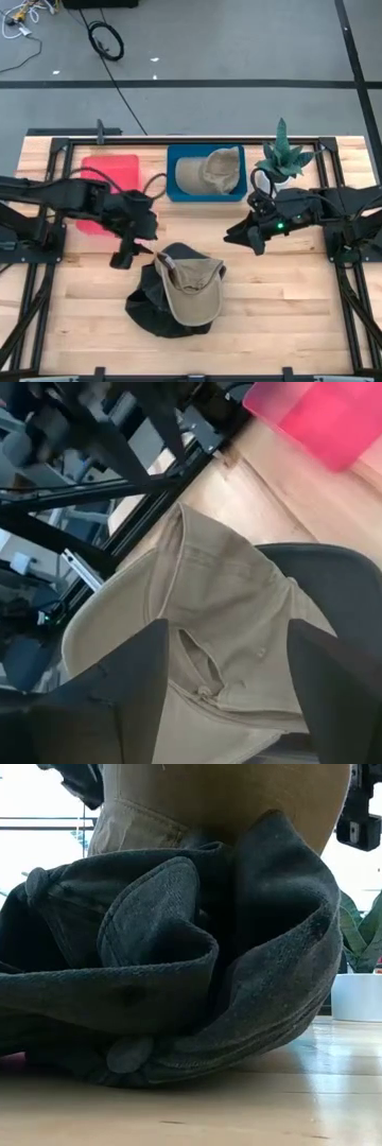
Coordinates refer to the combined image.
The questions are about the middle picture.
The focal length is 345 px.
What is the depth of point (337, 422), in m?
0.43
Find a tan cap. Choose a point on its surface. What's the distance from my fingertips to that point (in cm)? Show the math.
Where the fingertips would meet: pixel (232, 634), depth ≈ 10.9 cm
Tan cap: pixel (212, 616), depth ≈ 27.8 cm
Ahead = object depth - fingertip depth = 27.8 - 10.9 = 16.9 cm
Right of the fingertips ≈ 0.0 cm
Down from the fingertips ≈ 1.4 cm
Distance = sqrt(ahead^2 + right^2 + down^2) = sqrt(16.9^2 + 0.0^2 + 1.4^2) = 17.0 cm
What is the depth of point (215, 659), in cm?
27.2
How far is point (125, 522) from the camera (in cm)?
72.0
